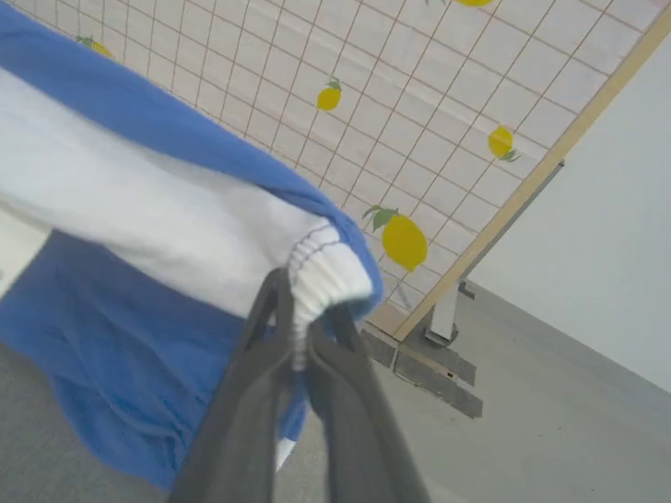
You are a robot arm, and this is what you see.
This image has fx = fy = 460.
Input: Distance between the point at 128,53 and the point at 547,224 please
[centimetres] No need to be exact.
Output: 75 centimetres
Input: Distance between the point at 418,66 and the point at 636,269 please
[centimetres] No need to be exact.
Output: 50 centimetres
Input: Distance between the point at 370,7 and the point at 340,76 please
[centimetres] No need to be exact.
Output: 9 centimetres
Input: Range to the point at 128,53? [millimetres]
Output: 713 millimetres
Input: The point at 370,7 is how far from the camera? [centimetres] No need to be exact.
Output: 56 centimetres
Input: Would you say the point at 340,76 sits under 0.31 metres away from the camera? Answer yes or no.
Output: no
